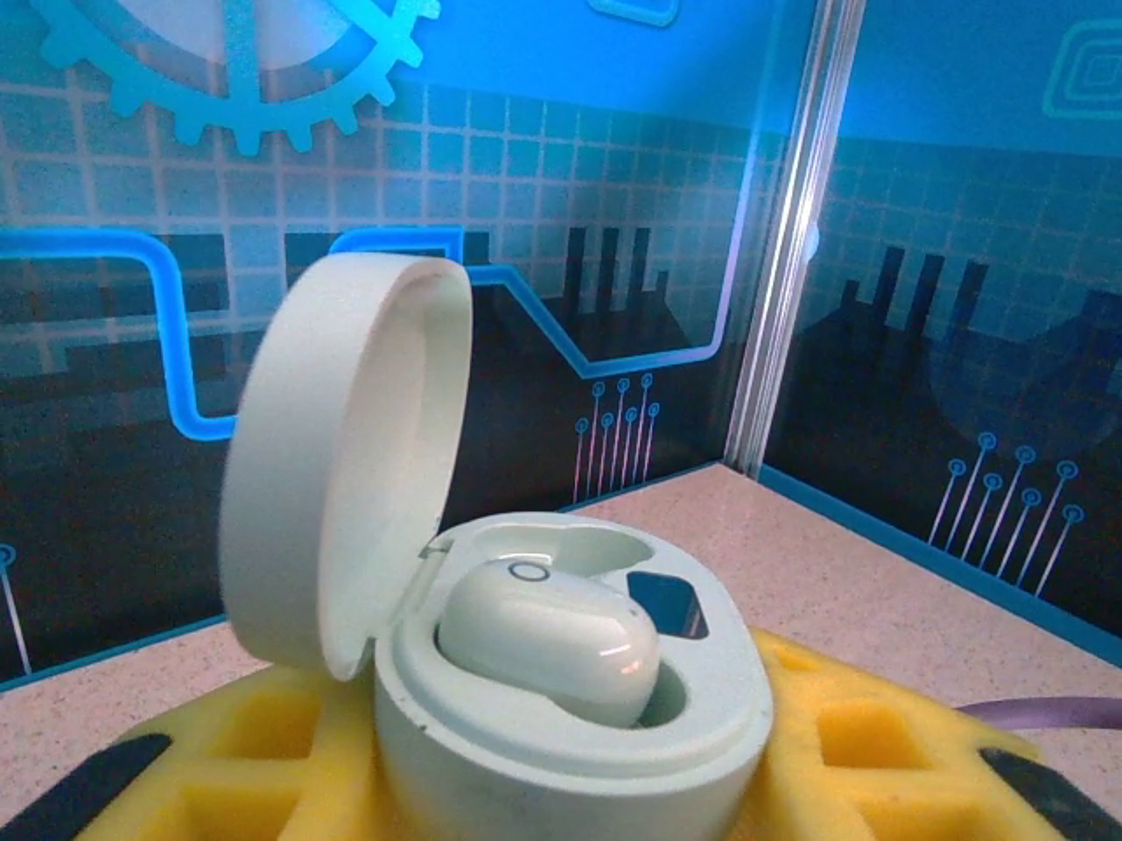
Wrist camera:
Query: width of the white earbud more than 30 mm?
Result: no
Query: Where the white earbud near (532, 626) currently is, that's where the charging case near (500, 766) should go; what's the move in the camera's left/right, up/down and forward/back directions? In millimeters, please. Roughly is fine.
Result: 2 mm to the right / 8 mm up / 9 mm forward
